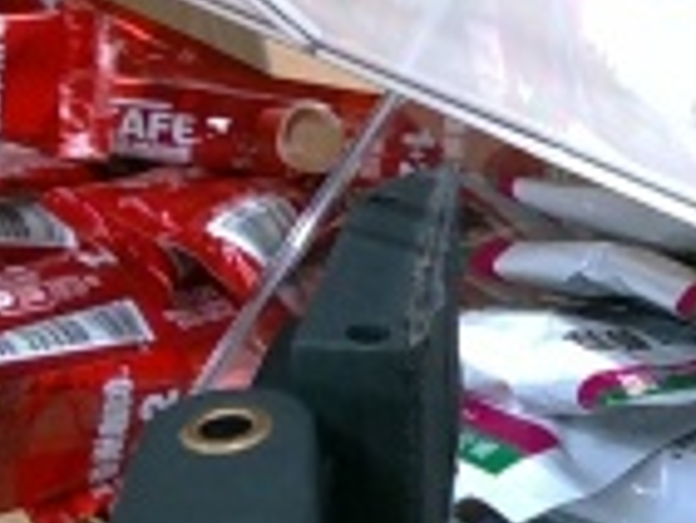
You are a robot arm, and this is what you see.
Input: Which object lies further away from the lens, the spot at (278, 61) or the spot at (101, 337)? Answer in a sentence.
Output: It's the spot at (278, 61).
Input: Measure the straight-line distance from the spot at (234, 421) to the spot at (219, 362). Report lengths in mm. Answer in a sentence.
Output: The distance is about 114 millimeters.
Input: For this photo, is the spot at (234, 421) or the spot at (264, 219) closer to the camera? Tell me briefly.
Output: The spot at (234, 421), I think.
